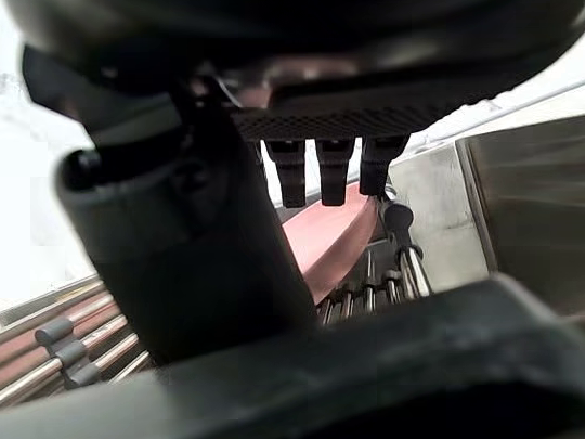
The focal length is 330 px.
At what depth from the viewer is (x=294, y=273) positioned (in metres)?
0.064

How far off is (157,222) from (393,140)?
94 mm

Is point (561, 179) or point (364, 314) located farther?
point (561, 179)

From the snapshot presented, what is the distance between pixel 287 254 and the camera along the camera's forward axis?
2.46 inches

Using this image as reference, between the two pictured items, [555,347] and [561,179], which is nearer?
[555,347]

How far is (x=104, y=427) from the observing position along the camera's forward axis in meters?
0.038

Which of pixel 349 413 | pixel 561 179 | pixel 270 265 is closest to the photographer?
pixel 349 413

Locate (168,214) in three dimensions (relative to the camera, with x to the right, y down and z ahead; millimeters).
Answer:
(-18, -1, 48)

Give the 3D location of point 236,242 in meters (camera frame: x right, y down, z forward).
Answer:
(-0.009, 0.004, 0.053)

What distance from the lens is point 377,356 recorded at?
0.122 ft

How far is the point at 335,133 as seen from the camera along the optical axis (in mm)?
77

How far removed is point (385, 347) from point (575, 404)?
21 millimetres

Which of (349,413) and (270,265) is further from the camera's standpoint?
(270,265)

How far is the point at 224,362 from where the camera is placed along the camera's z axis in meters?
0.042

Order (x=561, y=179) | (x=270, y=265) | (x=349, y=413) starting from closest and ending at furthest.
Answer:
(x=349, y=413) → (x=270, y=265) → (x=561, y=179)

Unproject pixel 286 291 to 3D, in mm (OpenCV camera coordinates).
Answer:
(-1, 14, 61)

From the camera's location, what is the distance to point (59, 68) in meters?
0.048

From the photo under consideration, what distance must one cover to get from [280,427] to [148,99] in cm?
4.6

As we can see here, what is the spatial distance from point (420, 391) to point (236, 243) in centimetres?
3.3

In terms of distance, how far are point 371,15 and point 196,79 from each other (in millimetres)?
26

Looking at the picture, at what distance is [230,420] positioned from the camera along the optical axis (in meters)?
0.035

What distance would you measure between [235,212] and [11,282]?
82.2cm

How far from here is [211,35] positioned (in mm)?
44
